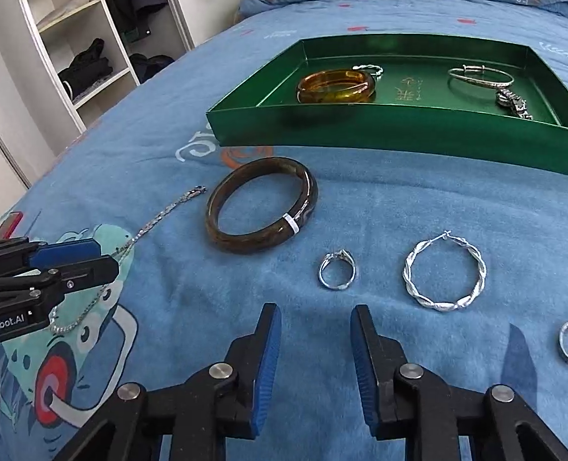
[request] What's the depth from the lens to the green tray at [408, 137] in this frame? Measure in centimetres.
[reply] 18.1 centimetres
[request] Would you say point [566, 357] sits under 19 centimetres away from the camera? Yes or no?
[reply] yes
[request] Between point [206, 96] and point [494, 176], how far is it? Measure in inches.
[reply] 14.3 inches
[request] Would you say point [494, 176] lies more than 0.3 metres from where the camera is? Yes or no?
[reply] no
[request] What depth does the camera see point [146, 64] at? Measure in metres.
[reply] 1.250 metres
